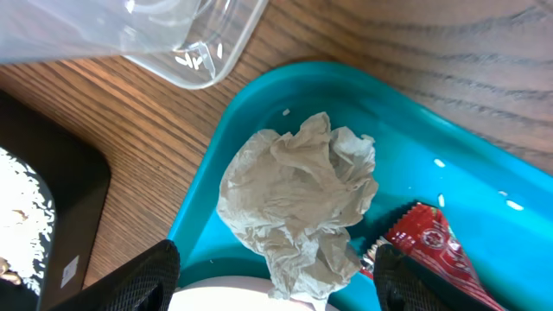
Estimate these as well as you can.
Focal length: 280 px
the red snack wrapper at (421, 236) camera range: 0.13m
